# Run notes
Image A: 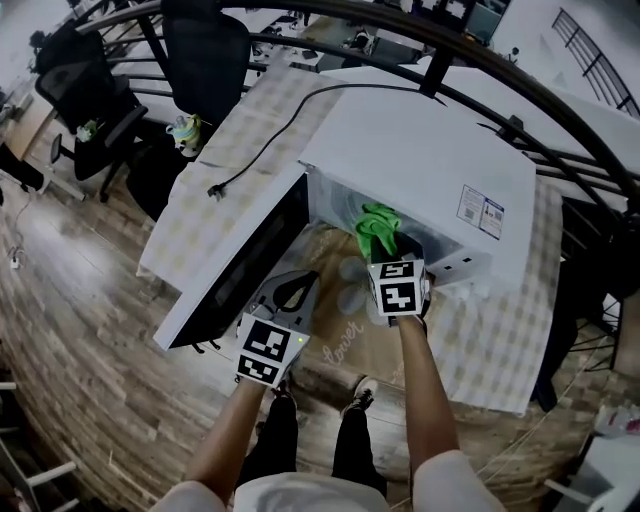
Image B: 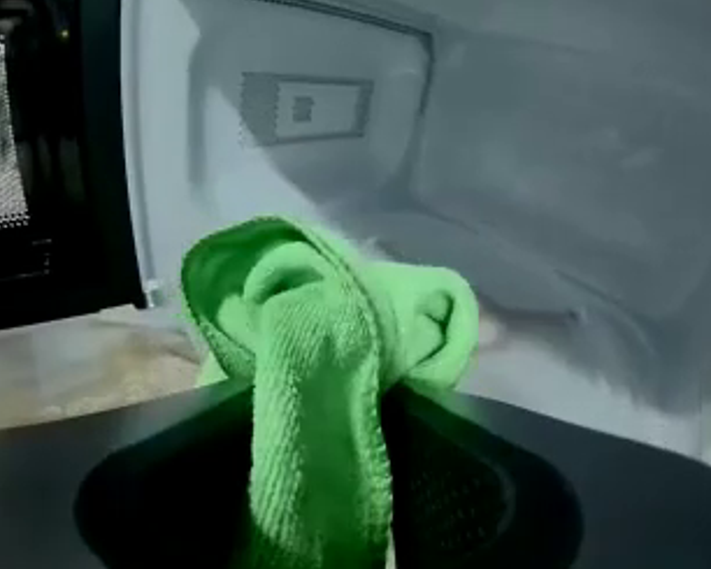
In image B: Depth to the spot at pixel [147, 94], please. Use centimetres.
14.7 centimetres.

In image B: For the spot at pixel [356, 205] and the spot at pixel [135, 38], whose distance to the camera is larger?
The spot at pixel [356, 205].

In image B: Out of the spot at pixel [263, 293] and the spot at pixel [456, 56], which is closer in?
The spot at pixel [263, 293].

